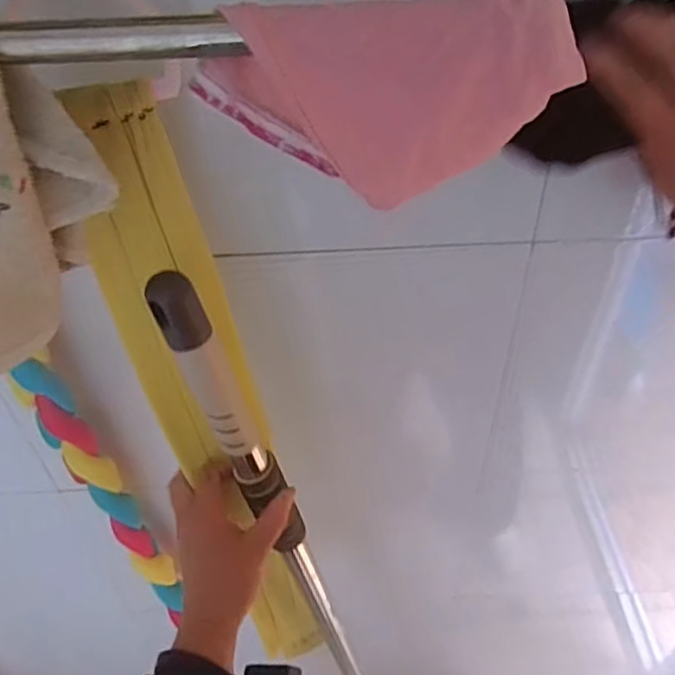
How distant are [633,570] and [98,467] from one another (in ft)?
4.80

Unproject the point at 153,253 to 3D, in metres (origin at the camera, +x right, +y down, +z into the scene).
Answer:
(-0.118, -0.054, 0.390)

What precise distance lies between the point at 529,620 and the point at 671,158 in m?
1.26

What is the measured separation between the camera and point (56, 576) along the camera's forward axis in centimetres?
110.7

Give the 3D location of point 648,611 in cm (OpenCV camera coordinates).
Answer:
(70.4, 61.8, 142.6)

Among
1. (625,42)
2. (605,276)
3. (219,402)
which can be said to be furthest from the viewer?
(605,276)

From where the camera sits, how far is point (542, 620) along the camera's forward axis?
1.35m

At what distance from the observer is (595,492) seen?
1.64m

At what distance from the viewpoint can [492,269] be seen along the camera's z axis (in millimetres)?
1546

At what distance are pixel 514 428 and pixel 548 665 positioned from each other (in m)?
0.50

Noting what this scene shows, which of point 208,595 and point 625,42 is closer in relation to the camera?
point 625,42

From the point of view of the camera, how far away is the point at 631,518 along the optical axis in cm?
160.4

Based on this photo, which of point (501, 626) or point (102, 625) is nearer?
point (102, 625)

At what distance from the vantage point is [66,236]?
0.30 meters

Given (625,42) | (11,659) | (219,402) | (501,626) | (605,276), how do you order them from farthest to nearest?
(605,276) > (501,626) > (11,659) > (219,402) > (625,42)

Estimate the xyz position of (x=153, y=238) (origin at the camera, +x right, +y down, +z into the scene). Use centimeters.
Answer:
(-11.6, -6.2, 38.5)

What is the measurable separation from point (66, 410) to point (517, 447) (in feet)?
3.97

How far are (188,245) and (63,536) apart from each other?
0.92m

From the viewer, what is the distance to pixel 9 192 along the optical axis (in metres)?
0.25

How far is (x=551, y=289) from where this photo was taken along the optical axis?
154.4cm

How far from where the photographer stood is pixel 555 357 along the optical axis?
5.282 ft

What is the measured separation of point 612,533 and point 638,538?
0.268ft
